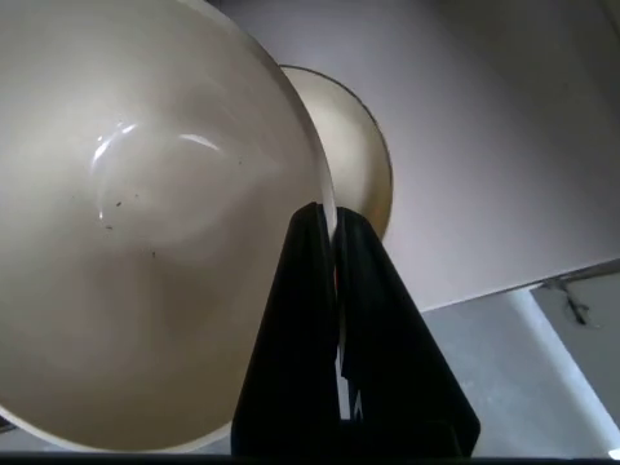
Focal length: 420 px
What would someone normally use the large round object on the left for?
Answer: Holding or serving food
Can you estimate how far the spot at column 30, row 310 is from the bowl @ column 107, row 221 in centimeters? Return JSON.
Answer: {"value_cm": 4.9}
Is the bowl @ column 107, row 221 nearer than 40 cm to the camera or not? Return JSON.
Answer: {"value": true}
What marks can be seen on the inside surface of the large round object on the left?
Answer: Small dark specks
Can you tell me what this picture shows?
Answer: A black two-fingered gripper is at the rim of a large cream-coloured bowl, with a smaller round dish partly hidden behind it on a pale flat surface.
